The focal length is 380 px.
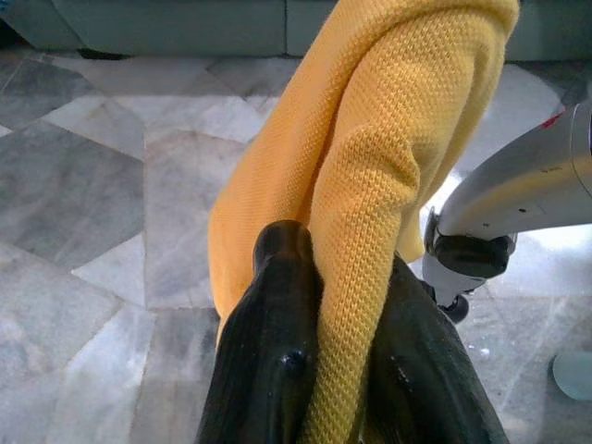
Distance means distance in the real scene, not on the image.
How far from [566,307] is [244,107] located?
35.05 inches

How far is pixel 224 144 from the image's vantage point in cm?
94.1

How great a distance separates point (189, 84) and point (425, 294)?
3.538 ft

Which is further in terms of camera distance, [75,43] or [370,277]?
[75,43]

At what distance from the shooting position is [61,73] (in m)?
1.033

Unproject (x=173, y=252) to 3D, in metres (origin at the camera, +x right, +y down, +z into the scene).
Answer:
(-0.276, 0.068, 0.823)

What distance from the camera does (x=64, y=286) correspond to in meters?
0.791

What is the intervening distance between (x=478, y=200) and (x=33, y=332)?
33.36 inches

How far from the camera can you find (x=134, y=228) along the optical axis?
0.846m

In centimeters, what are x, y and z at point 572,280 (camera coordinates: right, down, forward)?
(60.8, 13.2, 82.4)

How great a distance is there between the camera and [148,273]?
80.2 centimetres

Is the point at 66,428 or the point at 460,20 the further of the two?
the point at 66,428

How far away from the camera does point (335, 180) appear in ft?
0.225

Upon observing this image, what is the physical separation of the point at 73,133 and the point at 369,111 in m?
1.084

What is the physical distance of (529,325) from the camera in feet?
2.565

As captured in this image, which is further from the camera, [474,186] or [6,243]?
[6,243]

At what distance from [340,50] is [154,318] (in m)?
0.786

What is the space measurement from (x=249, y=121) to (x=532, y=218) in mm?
771

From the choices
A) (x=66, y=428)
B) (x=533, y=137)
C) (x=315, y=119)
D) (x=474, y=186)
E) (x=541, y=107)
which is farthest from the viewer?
(x=541, y=107)

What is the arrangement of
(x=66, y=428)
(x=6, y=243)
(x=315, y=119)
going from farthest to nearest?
(x=6, y=243), (x=66, y=428), (x=315, y=119)

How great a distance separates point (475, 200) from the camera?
365 millimetres

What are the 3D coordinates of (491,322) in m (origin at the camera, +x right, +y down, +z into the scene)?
(0.407, 0.213, 0.782)

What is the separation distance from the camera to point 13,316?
2.509 feet
